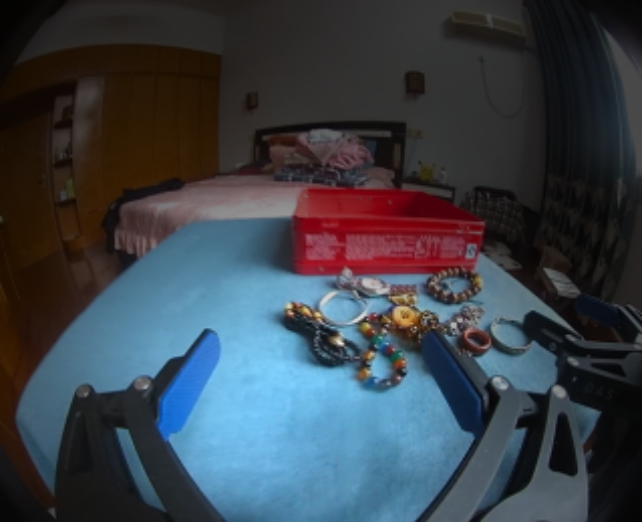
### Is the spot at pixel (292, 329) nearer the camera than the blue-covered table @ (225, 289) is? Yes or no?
Yes.

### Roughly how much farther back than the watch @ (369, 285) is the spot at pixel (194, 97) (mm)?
Estimated 2359 mm.

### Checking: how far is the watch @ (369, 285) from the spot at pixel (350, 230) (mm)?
Roughly 61 mm in a straight line.

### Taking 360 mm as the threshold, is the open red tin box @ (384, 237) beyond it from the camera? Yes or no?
No.

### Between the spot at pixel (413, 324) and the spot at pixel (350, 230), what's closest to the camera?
It's the spot at pixel (413, 324).

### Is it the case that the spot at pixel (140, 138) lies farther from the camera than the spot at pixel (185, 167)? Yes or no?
No.

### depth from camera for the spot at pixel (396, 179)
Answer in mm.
Roughly 2265 mm.

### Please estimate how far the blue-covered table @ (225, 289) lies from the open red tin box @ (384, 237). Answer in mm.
Straight line: 181 mm.

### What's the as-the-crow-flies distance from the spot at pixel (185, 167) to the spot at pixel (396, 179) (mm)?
About 2797 mm.

